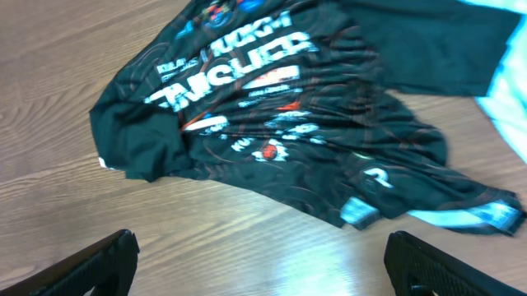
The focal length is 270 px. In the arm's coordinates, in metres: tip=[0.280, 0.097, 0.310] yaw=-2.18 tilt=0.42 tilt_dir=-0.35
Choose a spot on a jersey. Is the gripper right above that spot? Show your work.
Jersey: at (248, 105)
Spot straight below the gripper: (286, 166)
Gap right in the picture ≈ -0.059 m
Gap up in the picture ≈ 0.091 m
Picture right, in the arm's axes = (cos(yaw), sin(yaw)) = (cos(-2.18), sin(-2.18)) = (-0.572, -0.820)
Picture up, in the arm's axes = (-sin(yaw), cos(yaw)) = (0.820, -0.572)
Move = gap right × picture right + gap up × picture up = -0.059 × (-0.572, -0.820) + 0.091 × (0.820, -0.572) = (0.108, -0.004) m
Target = tip + move = (0.280, 0.097) + (0.108, -0.004) = (0.388, 0.093) m
Length of the move = √(0.108² + (-0.004)²) = 0.108 m
Lined up (within 0.02 m)? 0.108 ≥ 0.02, so no
